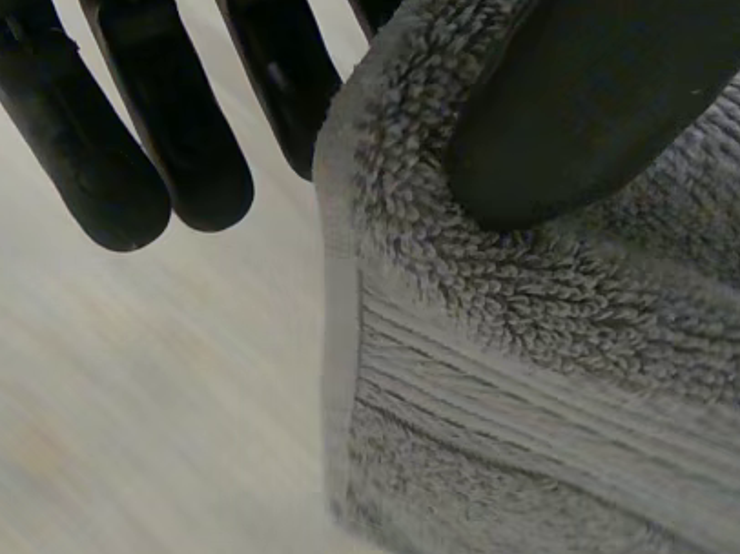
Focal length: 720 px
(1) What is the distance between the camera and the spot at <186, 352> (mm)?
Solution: 484 mm
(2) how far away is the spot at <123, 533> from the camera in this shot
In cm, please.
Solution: 45.3 cm
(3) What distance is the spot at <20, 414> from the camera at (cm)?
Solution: 45.1 cm
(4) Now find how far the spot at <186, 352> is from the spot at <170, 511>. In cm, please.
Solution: 10.2 cm
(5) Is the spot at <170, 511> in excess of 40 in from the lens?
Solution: no
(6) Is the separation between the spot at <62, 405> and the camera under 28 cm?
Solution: no
